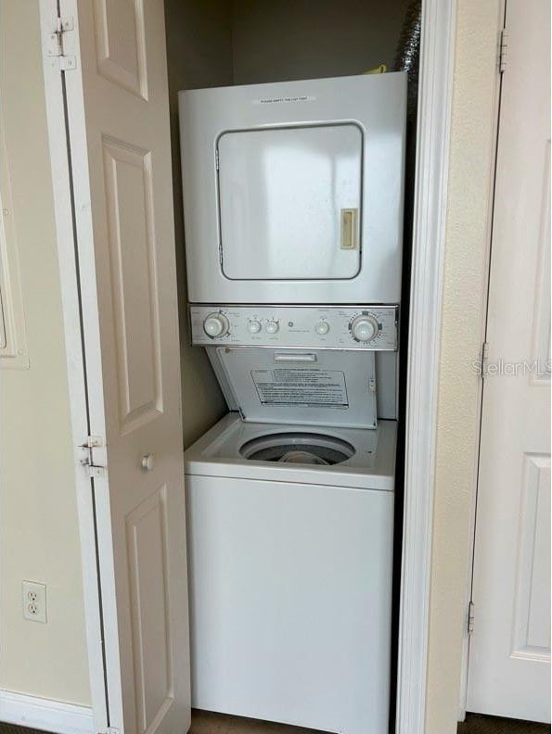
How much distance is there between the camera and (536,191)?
144 cm

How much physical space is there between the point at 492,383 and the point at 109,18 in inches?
53.8

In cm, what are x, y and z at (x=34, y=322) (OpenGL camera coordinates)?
(-68, 13, -150)

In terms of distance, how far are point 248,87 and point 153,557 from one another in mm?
1419

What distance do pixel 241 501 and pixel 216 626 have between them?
18.1 inches

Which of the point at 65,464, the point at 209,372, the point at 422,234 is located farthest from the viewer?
the point at 209,372

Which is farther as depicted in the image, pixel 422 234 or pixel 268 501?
pixel 268 501

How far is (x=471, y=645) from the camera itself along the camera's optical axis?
1736 mm

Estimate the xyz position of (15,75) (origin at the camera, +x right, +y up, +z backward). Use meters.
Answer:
(-0.67, 0.75, -1.36)

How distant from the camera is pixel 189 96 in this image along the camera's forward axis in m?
1.67

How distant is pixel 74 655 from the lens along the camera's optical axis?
1.66 meters

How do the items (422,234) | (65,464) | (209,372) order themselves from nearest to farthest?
(422,234) < (65,464) < (209,372)

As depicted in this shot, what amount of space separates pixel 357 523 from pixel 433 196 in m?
0.93

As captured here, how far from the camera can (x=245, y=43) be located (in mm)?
2295

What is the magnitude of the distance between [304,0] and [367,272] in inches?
54.3

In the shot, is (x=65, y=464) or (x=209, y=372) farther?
(x=209, y=372)

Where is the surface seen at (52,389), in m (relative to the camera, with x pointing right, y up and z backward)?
(-0.64, -0.07, -1.53)

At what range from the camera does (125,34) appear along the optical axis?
126 cm

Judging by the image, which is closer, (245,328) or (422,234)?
(422,234)

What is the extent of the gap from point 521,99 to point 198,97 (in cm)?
94

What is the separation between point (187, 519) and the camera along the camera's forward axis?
5.65 ft

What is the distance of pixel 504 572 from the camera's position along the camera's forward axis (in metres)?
1.67

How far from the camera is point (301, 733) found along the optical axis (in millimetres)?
1758
